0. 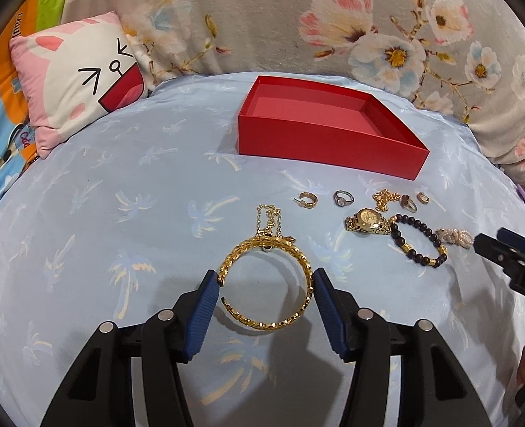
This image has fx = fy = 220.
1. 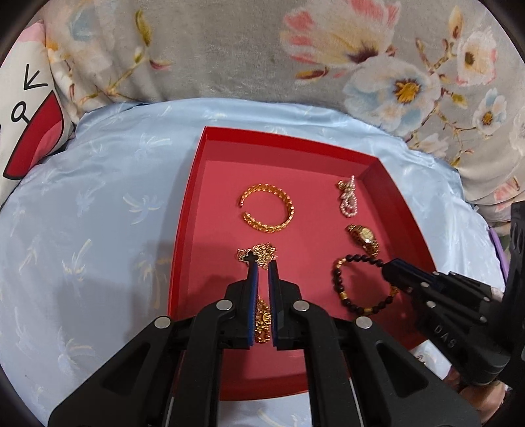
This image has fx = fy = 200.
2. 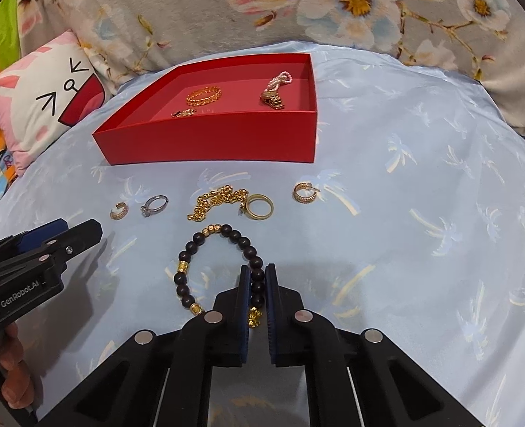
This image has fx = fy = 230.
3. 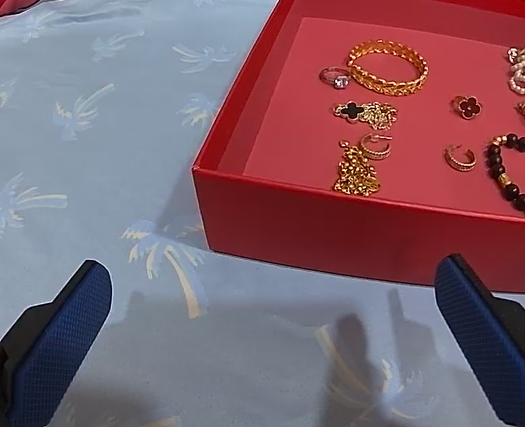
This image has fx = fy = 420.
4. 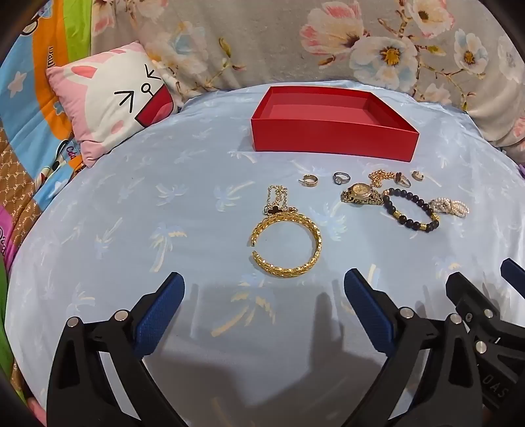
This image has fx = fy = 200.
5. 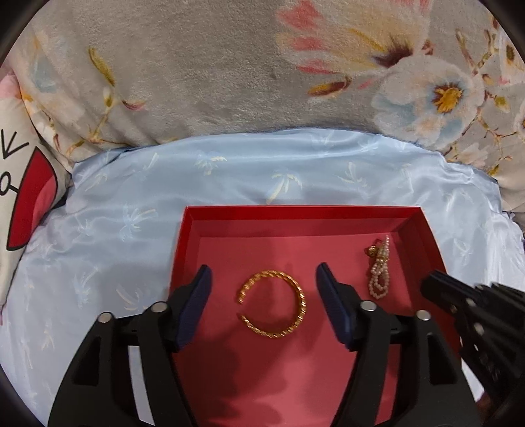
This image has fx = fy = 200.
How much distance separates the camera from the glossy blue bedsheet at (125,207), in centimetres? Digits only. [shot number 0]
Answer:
17.3
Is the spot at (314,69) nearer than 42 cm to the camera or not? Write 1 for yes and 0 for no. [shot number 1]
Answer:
1
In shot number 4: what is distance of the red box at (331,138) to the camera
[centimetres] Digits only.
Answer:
24.1
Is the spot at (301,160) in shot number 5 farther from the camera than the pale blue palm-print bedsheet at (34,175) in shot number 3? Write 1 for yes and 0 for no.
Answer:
1
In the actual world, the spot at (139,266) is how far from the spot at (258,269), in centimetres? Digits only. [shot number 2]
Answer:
8.4
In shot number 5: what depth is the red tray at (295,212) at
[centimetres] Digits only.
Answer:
17.0
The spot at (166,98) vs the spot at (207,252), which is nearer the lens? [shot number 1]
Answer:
spot at (207,252)
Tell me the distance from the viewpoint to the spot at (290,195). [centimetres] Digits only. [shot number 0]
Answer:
19.6
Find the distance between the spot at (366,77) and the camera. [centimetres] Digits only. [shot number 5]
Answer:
18.2
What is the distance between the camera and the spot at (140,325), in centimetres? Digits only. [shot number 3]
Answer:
15.2
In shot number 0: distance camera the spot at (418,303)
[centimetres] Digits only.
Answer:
12.2
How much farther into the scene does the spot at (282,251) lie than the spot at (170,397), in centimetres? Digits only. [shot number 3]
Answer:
2.8
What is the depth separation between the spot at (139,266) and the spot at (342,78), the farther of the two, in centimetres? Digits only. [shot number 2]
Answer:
16.7
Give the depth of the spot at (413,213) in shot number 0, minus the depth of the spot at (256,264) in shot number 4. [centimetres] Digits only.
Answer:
4.3
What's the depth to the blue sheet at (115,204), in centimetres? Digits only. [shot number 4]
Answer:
22.2
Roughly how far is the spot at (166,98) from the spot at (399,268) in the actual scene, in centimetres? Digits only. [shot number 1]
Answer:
41.7
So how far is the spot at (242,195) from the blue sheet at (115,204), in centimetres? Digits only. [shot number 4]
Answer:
18.0
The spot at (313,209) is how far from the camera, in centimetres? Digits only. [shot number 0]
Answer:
18.5
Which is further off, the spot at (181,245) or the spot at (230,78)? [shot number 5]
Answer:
spot at (230,78)
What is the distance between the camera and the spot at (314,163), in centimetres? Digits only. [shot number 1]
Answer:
25.5
